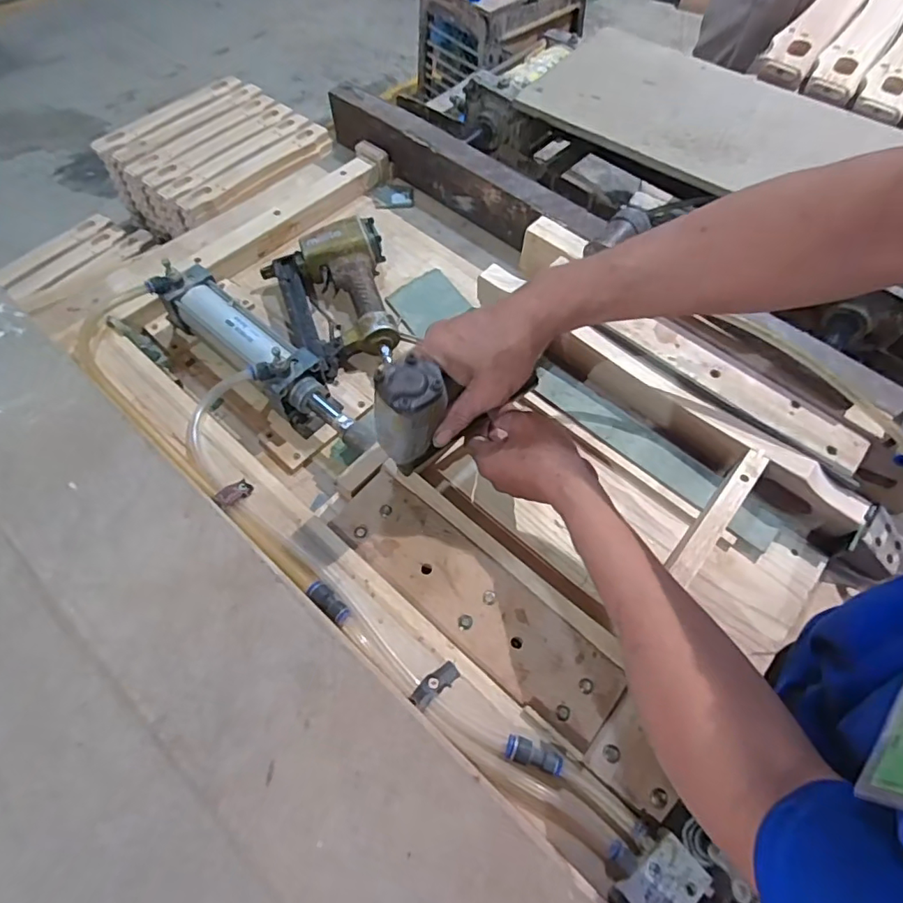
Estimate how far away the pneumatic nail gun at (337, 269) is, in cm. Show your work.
Opposite edges: (328, 224), (386, 358)
Real size ≈ 18.6 cm
Apparent size = √((386 − 328)² + (358 − 224)²) = 146 px
Focal length ≈ 530 px
Distance from the camera = focal length × real size / apparent size = 530 × 18.6 / 146 = 67.5 cm
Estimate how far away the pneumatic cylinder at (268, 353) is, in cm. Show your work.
Opposite edges: (164, 264), (372, 445)
Real size ≈ 31.4 cm
Apparent size = √((372 − 164)² + (445 − 264)²) = 276 px
Distance from the camera = focal length × real size / apparent size = 530 × 31.4 / 276 = 60.3 cm
